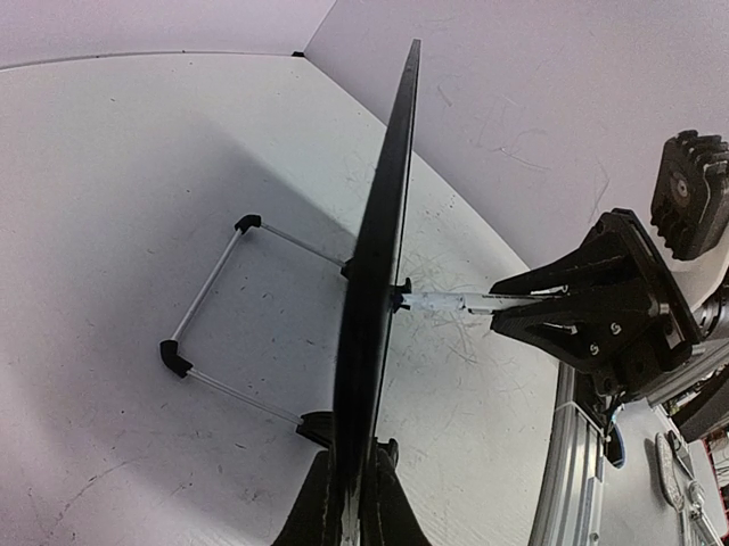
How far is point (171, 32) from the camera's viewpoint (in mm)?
452

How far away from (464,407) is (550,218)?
17.44 inches

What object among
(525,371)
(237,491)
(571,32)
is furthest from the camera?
(571,32)

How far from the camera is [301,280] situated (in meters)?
0.336

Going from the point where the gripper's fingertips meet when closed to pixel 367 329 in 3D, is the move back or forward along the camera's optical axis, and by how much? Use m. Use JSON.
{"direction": "back", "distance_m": 0.035}

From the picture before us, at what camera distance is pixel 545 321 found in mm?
173

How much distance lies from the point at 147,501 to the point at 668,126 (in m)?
0.796

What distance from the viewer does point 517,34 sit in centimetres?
54.7

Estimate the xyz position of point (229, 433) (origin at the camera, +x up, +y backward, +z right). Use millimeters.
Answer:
(-105, -218, -78)

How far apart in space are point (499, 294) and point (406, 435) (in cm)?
16.6

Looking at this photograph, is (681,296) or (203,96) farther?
(203,96)

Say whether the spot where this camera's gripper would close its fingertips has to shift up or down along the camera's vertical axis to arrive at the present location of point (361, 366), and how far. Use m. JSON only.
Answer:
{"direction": "up", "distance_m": 0.036}

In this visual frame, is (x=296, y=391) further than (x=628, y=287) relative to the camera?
Yes

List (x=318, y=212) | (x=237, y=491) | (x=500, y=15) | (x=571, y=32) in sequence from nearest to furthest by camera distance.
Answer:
(x=237, y=491)
(x=318, y=212)
(x=571, y=32)
(x=500, y=15)

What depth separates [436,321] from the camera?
406 millimetres

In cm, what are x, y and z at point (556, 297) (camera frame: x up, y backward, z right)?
(-1.5, -17.0, 9.7)

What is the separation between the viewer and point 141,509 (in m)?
0.159

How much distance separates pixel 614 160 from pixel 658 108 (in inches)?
5.02

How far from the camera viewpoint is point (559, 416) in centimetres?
42.2

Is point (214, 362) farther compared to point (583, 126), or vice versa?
point (583, 126)

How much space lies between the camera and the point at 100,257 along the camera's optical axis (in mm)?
237

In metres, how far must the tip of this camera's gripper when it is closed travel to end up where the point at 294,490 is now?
0.156

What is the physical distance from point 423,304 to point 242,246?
19.7cm

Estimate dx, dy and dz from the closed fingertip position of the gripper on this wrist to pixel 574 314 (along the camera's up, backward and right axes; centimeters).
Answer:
(2.9, -7.0, 10.4)

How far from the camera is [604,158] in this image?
55.2 cm

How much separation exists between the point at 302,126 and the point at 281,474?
445 mm

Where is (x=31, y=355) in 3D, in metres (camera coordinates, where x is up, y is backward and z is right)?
(-0.053, -0.170, -0.191)
